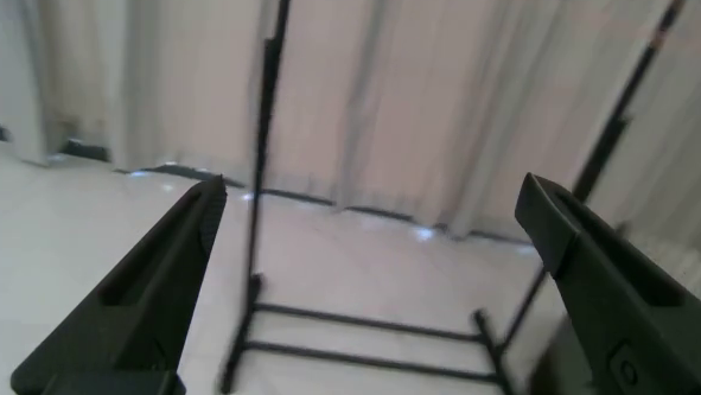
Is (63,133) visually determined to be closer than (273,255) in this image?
No

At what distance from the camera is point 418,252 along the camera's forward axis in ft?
5.090

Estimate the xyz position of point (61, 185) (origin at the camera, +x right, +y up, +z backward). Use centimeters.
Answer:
(-110.3, 4.5, -142.8)

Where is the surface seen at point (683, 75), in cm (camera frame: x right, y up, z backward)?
(122.7, 45.0, -142.8)

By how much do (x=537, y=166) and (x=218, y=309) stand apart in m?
1.346

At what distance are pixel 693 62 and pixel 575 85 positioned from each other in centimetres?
39.8

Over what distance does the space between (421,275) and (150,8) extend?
139.2 centimetres

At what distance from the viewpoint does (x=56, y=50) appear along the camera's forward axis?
1.438m

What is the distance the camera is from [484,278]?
1.484 meters

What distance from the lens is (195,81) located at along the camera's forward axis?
150.9 cm

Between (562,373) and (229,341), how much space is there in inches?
31.34

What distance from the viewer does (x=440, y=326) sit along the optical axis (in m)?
1.200

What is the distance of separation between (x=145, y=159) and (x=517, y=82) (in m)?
1.539

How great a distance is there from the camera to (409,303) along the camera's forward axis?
1.268m

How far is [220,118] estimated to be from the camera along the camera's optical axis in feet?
5.172

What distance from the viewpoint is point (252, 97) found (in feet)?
4.984

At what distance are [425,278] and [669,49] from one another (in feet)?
3.933

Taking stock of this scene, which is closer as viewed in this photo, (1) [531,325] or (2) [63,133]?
(1) [531,325]

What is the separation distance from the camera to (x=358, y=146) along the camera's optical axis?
5.312ft

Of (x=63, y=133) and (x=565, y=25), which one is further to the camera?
(x=63, y=133)

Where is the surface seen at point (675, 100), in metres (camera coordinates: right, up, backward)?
(1.228, 0.368, -1.465)
